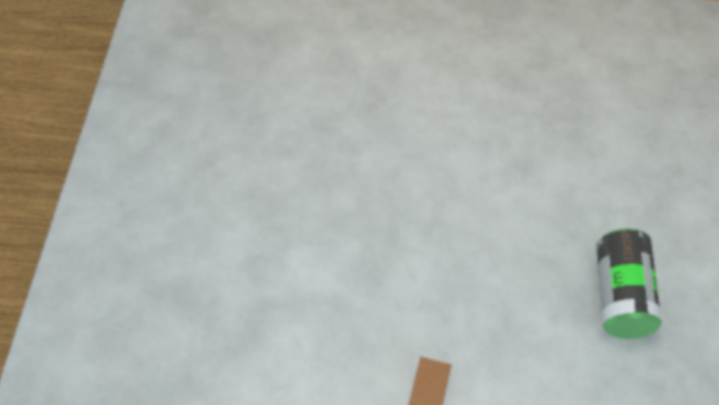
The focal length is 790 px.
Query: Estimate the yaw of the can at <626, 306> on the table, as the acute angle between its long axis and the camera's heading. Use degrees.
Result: 2
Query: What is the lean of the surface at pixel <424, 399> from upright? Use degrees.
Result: 90
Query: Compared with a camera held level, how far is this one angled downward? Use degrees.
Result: 56
